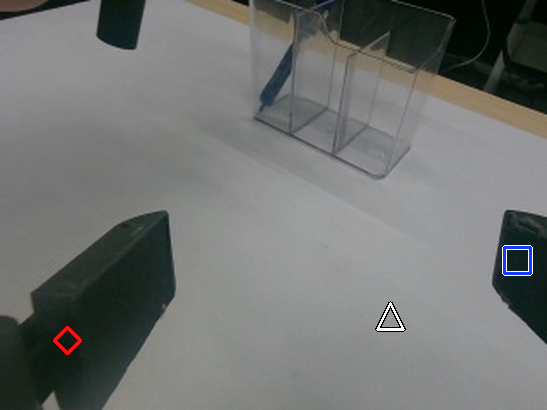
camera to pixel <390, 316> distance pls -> Roughly 7.7 inches.
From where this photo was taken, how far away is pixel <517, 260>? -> Roughly 3.2 inches.
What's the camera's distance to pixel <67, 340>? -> Roughly 2.4 inches.
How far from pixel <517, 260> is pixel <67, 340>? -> Roughly 3.6 inches.
